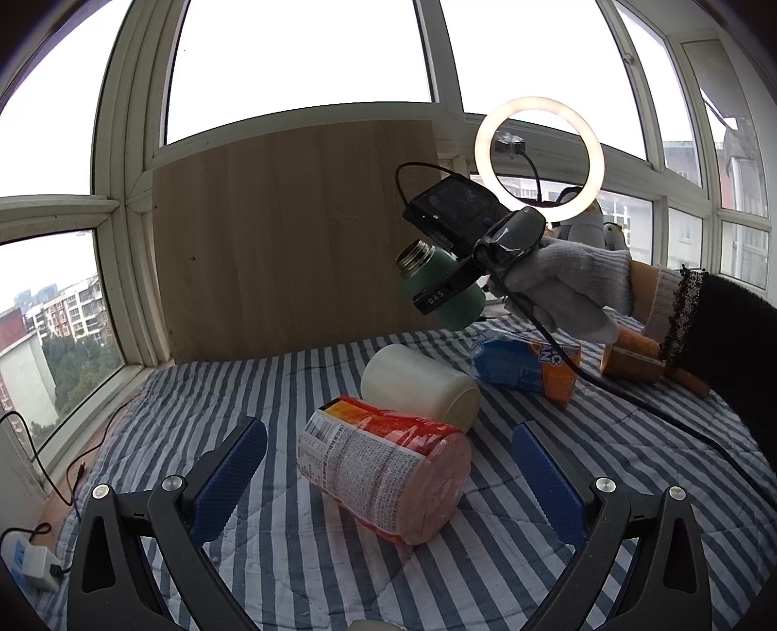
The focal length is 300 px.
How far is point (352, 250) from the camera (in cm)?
49.4
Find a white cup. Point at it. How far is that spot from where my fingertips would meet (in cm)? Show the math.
Where the fingertips would meet: pixel (388, 408), depth ≈ 13.1 cm
White cup: pixel (420, 386), depth ≈ 24.8 cm
Ahead = object depth − fingertip depth = 24.8 − 13.1 = 11.7 cm
Right of the fingertips ≈ 2.6 cm
Down from the fingertips ≈ 1.2 cm
Distance = √(ahead² + right² + down²) = √(11.7² + 2.6² + 1.2²) = 12.0 cm
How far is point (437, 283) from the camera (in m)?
0.257
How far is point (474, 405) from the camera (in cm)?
25.7
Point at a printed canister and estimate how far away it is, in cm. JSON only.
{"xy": [383, 471], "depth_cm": 14.8}
